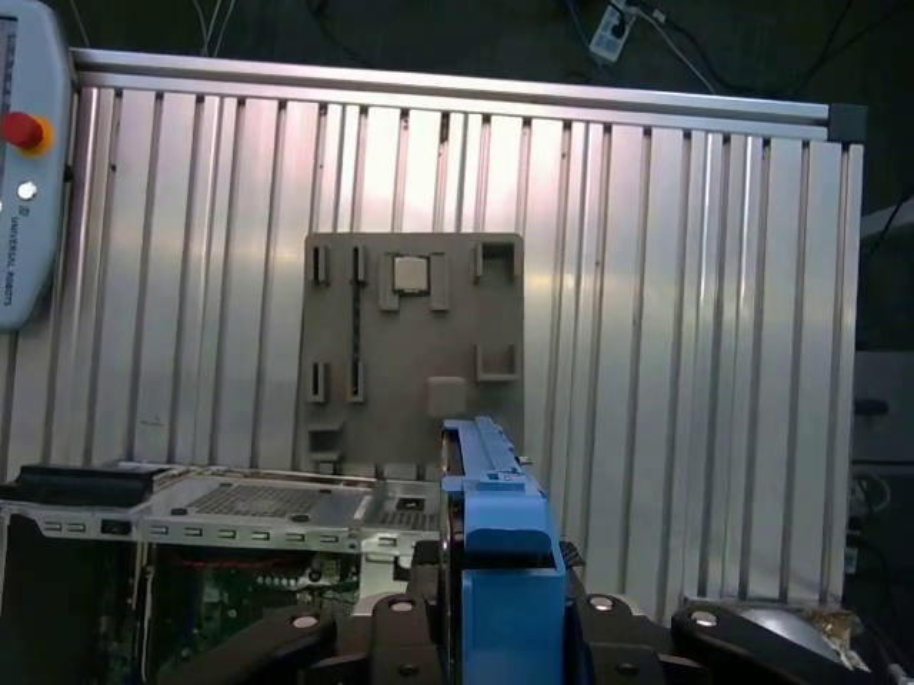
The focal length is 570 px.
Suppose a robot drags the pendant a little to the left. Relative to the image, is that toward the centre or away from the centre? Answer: away from the centre
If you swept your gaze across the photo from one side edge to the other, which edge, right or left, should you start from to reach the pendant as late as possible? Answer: right
